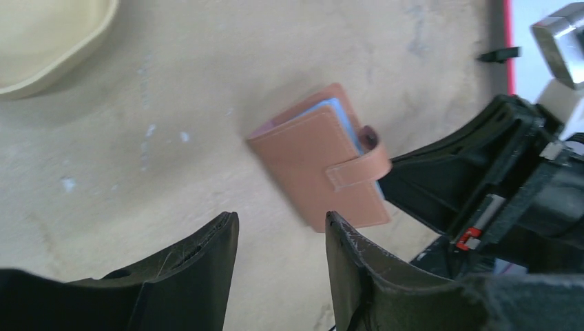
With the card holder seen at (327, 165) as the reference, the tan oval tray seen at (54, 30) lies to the left in the picture.
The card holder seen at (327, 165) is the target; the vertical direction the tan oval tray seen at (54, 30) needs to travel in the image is down.
